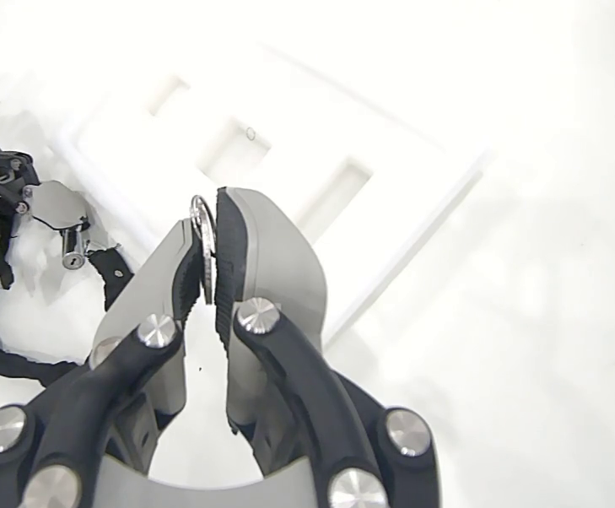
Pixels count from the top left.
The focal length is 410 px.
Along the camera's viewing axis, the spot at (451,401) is 0.286 m out.
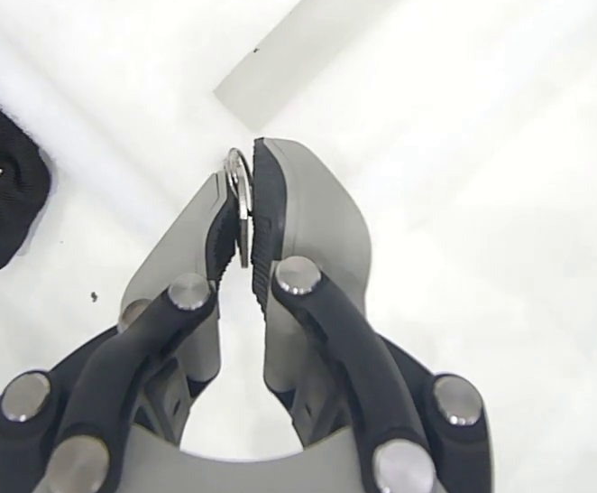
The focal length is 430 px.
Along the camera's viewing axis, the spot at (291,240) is 0.101 m out.
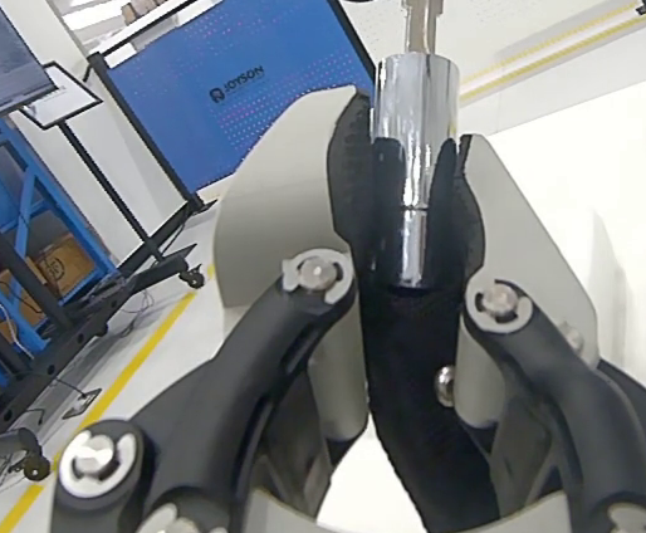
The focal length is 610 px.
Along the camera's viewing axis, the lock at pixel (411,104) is 0.125 m out.
